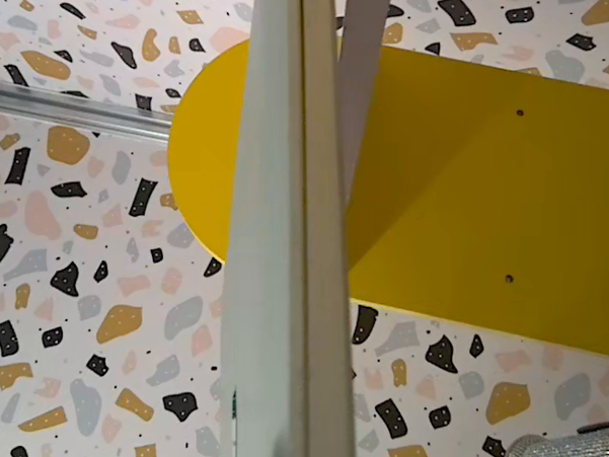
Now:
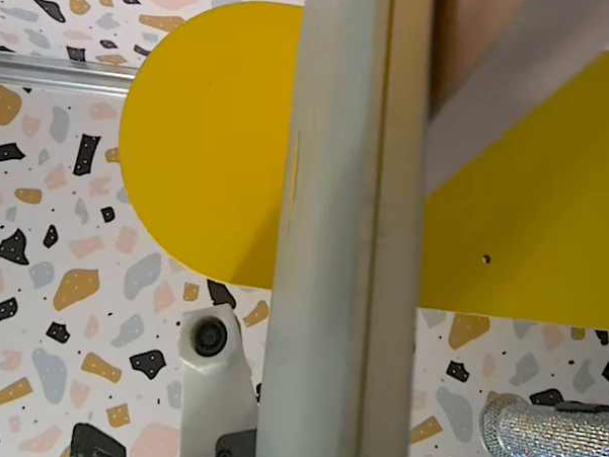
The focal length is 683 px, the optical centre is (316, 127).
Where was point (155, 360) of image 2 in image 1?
[187, 402]
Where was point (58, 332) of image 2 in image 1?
[97, 365]
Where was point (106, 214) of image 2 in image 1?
[155, 255]
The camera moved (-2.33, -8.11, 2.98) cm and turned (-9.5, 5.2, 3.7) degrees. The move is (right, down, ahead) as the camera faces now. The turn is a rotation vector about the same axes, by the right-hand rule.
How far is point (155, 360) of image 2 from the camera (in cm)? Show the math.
Same point in image 1: (187, 402)
Lens distortion: small, but non-square pixels can throw off triangulation
Depth by eye ≈ 84.7 cm
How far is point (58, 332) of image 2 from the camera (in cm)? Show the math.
Same point in image 1: (97, 365)
Lens distortion: small, but non-square pixels can throw off triangulation
Depth by eye ≈ 84.7 cm
